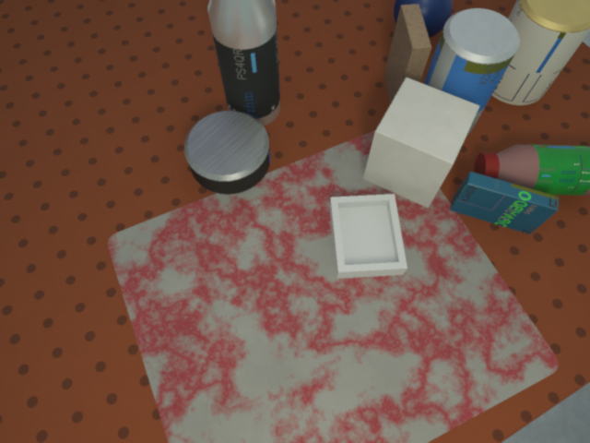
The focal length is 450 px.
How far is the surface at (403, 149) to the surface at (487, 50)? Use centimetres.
around 10.8 centimeters
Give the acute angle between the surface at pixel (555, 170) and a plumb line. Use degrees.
around 57 degrees
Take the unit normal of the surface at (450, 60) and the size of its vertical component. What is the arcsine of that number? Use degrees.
around 0 degrees
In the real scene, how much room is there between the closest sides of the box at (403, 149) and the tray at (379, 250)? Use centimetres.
around 1.1 centimeters
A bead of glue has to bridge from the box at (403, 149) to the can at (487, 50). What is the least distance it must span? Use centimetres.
around 0.8 centimeters
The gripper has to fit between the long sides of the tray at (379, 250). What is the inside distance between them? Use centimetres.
around 5.0 centimeters
